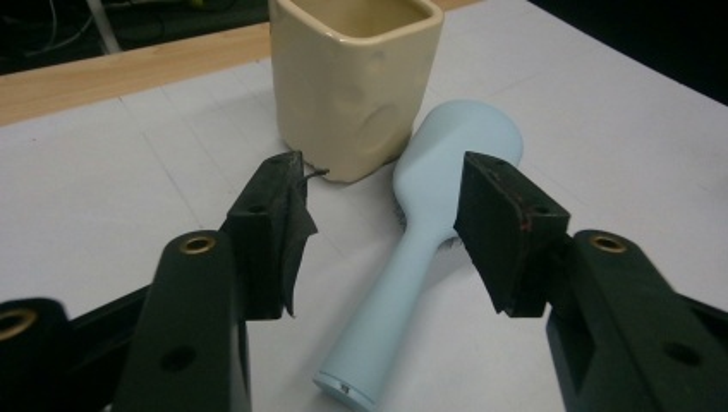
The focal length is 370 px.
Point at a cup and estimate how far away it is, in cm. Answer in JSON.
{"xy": [356, 81], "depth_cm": 19.5}
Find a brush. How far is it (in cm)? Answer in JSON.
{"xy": [430, 232], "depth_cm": 21.1}
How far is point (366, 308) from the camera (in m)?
0.18
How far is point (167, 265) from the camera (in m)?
0.07
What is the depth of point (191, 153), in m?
0.27
